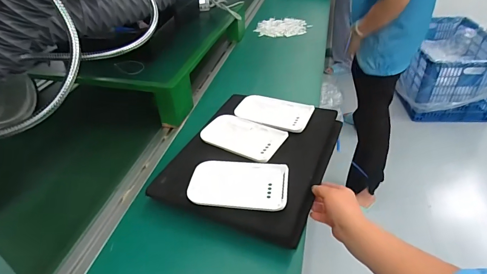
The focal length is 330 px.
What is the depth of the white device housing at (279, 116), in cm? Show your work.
Edge pixels: (237, 106), (309, 120)
Actual size ~ 15.6 cm
Apparent size = sqrt((309 - 237)**2 + (120 - 106)**2) = 73 px
Depth = focal length * actual size / apparent size = 330 * 15.6 / 73 = 70.5 cm
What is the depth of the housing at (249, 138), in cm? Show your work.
Edge pixels: (205, 126), (278, 148)
Actual size ~ 14.7 cm
Apparent size = sqrt((278 - 205)**2 + (148 - 126)**2) = 76 px
Depth = focal length * actual size / apparent size = 330 * 14.7 / 76 = 63.8 cm
